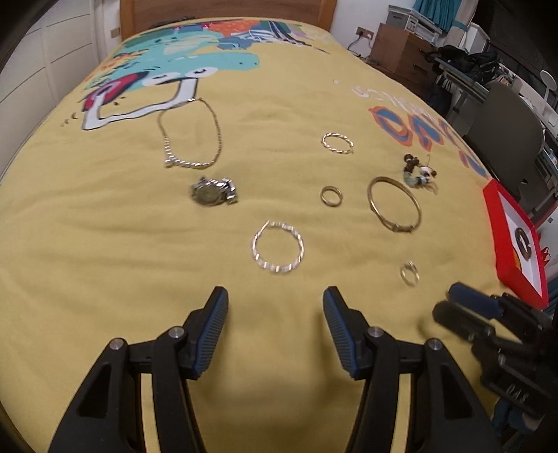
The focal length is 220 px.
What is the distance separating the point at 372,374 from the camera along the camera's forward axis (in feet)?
0.18

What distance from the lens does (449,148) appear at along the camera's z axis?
11.50 inches

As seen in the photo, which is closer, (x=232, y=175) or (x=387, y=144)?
(x=232, y=175)

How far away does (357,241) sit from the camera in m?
0.17

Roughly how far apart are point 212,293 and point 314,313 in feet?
0.22

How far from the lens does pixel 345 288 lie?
5.76 inches

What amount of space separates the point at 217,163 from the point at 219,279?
113 mm

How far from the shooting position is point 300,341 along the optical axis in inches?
4.91

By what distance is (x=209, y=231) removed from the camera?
15.7 cm

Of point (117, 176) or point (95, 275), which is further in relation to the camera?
point (117, 176)

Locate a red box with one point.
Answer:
(515, 240)

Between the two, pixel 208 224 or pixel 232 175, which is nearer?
pixel 208 224

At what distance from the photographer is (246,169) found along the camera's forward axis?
0.628 feet

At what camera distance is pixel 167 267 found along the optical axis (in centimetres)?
13.9

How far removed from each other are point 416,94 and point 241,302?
2.01 metres

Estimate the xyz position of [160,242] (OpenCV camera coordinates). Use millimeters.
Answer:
(-89, 6, 148)

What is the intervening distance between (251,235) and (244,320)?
2.48 inches

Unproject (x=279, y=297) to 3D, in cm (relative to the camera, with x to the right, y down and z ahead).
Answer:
(0.3, 4.2, 13.9)
